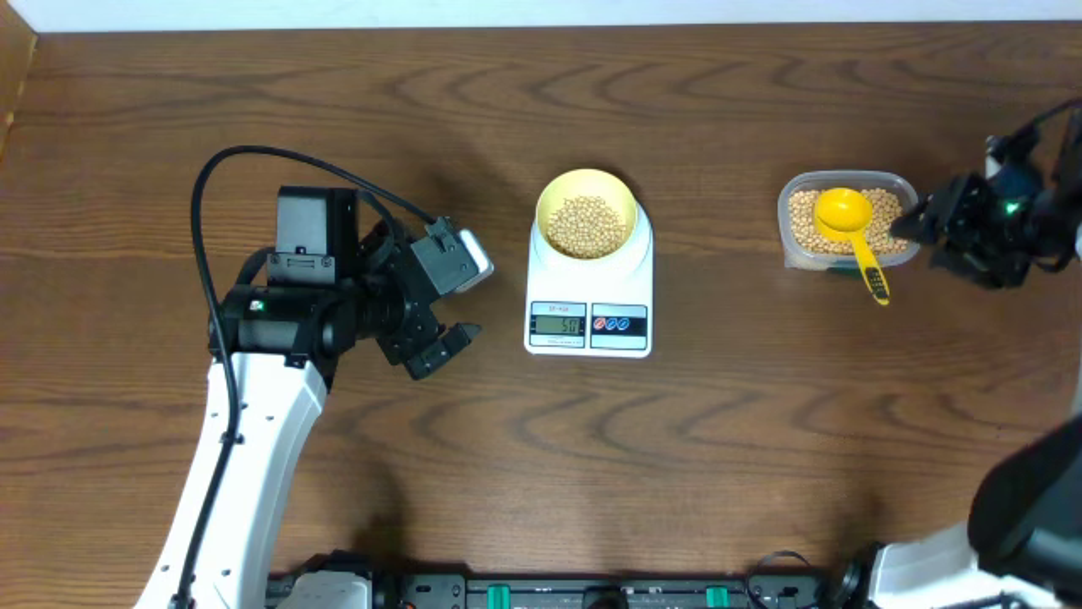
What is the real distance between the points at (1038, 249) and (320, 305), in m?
0.57
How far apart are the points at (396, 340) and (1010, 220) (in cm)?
53.0
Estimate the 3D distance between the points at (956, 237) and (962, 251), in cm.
1.8
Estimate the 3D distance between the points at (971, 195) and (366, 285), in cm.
53.3
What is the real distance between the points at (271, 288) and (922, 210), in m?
0.60
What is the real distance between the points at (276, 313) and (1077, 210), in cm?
56.2
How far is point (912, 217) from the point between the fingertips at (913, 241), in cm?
3.8
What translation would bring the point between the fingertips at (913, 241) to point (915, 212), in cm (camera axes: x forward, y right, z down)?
-3.4, -1.5, -2.5
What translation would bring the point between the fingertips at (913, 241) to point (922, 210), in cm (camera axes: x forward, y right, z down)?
-3.9, -1.1, -2.6
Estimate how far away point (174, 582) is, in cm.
41.5
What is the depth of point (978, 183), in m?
0.69
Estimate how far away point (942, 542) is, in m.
0.58
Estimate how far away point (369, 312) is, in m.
0.62
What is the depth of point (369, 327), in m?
0.62
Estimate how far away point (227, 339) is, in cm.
49.8
